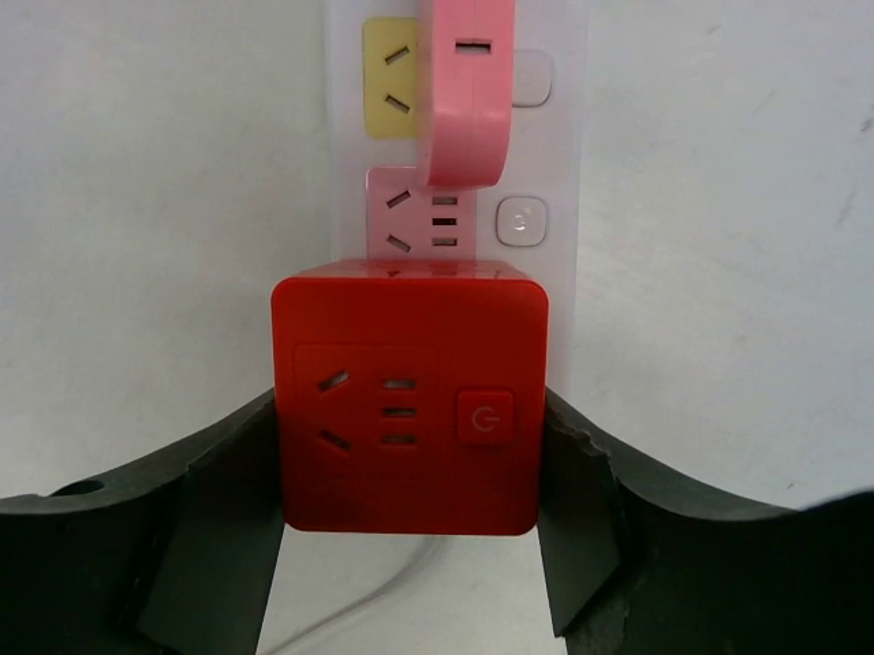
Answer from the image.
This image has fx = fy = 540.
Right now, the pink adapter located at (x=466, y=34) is 3.6 inches from the gripper tips.
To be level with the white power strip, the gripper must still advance 3.3 inches.
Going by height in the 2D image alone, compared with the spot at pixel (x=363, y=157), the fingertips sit lower.
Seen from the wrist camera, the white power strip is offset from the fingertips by 1.7 inches to the right.
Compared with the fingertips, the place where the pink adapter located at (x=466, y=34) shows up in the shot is higher.
